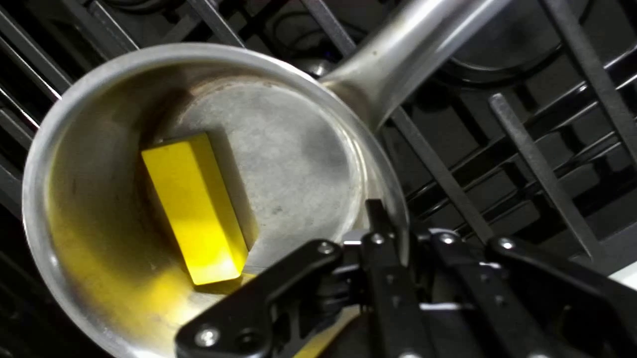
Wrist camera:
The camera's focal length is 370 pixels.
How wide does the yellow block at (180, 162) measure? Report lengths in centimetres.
about 3.6 centimetres
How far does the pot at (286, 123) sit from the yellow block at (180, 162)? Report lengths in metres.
about 0.062 metres
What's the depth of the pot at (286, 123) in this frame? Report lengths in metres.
about 0.211 metres
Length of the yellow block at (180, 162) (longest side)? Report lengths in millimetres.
about 84 millimetres
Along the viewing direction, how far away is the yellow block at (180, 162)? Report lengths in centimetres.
about 19.6 centimetres
